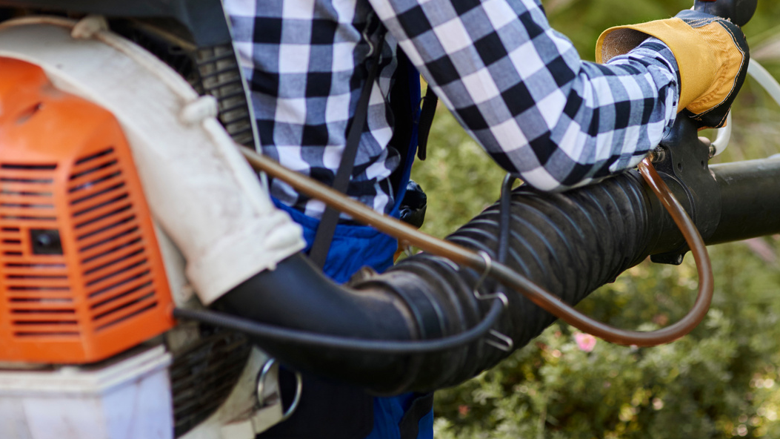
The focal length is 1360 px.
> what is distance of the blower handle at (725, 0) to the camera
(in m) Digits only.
1.52
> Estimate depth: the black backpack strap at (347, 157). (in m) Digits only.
1.22
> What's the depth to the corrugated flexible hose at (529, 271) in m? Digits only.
1.22
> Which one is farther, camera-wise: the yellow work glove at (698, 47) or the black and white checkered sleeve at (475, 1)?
yellow work glove
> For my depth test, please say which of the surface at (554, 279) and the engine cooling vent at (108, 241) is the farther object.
surface at (554, 279)
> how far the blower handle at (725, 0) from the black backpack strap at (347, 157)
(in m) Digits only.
0.53
